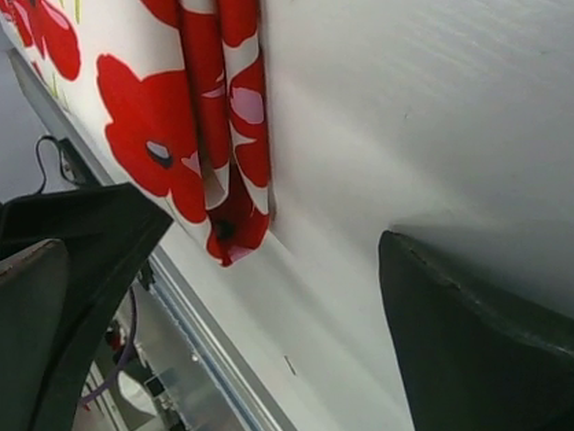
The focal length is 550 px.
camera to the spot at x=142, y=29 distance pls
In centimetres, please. Estimated at 14.7 cm.
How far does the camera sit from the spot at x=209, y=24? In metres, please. 0.147 m.
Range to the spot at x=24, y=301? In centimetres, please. Maybe 11.6 cm.
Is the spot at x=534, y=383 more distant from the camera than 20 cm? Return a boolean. false
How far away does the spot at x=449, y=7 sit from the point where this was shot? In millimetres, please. About 95 mm from the camera.
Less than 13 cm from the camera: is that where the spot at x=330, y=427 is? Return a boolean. false
